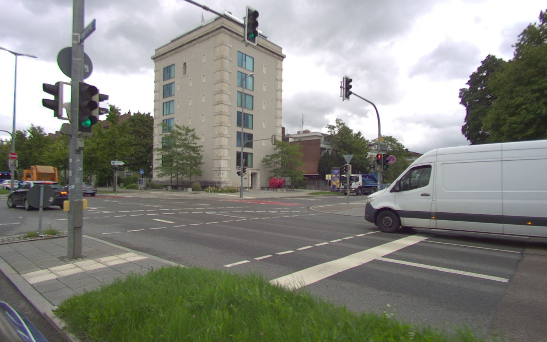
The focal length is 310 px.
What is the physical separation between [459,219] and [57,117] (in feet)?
31.1

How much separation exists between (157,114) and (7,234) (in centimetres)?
4696

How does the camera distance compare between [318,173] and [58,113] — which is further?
[318,173]

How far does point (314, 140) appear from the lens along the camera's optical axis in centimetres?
6599

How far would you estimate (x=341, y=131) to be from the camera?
204 ft

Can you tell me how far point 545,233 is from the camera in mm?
7215

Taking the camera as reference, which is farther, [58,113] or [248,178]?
[248,178]

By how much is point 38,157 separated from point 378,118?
67.0m

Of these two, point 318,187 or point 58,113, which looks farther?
point 318,187

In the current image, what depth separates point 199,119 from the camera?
149 feet

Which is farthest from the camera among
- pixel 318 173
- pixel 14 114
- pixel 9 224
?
pixel 318 173

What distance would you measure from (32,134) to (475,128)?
73.5 meters

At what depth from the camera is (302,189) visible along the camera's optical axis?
58731 mm

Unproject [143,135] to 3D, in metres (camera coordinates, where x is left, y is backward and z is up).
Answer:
(24.35, -58.33, 6.53)

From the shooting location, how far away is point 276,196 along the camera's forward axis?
41834 mm

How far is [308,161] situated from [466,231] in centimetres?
5596

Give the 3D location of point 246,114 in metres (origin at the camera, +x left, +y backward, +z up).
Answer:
(3.91, -45.90, 8.00)

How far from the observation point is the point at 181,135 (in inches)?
1891

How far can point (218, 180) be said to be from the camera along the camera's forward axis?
42.2 meters

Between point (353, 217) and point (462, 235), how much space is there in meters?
8.17

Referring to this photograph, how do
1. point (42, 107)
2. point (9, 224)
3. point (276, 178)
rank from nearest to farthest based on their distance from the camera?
point (42, 107), point (9, 224), point (276, 178)

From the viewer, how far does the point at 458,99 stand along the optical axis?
32.4 m

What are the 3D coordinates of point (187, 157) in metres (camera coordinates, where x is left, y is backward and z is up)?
(12.92, -46.87, 2.03)
